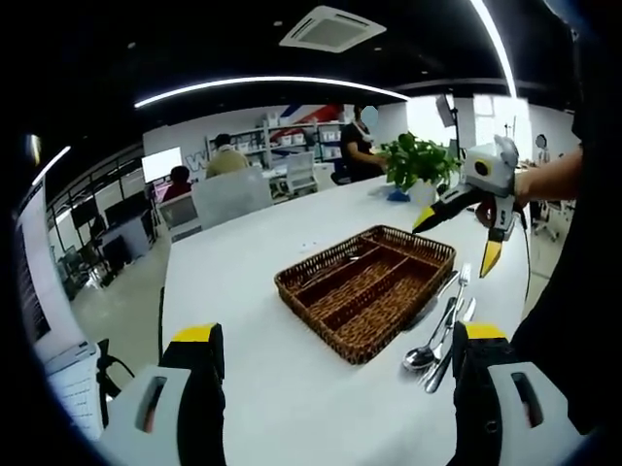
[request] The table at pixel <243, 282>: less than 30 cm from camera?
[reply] No.
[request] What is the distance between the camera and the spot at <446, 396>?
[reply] 18.6 cm.
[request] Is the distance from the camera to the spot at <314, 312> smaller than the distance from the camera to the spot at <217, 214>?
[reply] Yes.
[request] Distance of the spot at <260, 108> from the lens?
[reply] 410.7 cm.
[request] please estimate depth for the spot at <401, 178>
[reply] 83.6 cm.
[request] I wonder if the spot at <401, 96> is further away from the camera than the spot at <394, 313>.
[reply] Yes.
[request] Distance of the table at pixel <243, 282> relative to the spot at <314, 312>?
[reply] 23.0 cm.
